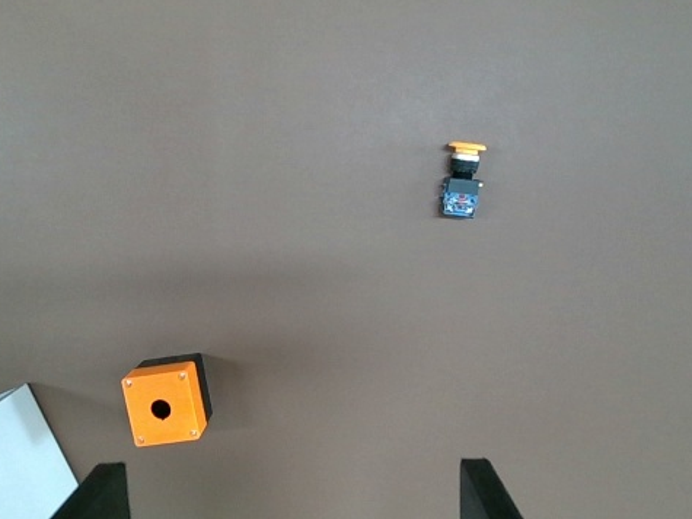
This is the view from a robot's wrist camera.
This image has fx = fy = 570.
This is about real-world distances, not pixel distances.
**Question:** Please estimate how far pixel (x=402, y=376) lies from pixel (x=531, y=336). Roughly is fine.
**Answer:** 0.15m

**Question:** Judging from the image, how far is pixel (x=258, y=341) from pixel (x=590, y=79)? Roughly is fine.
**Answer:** 0.46m

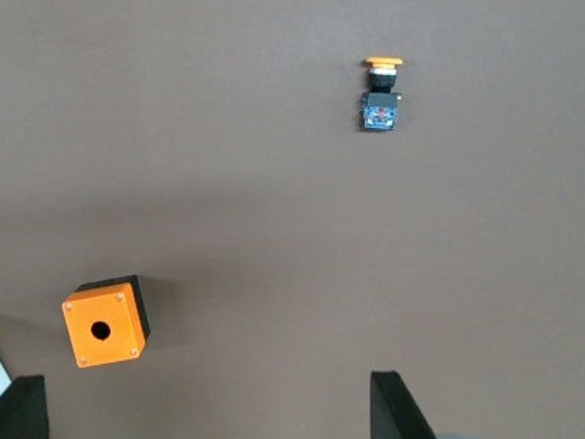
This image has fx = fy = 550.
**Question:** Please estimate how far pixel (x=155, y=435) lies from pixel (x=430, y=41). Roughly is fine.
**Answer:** 0.57m

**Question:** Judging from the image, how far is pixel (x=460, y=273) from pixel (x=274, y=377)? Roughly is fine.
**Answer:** 0.25m

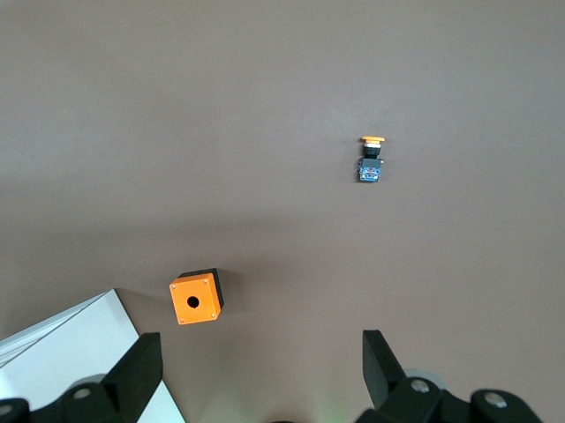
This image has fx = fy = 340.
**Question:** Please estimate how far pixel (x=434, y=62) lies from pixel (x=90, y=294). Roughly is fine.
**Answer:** 0.77m

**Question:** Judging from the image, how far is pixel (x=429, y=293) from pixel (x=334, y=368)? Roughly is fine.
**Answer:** 0.24m

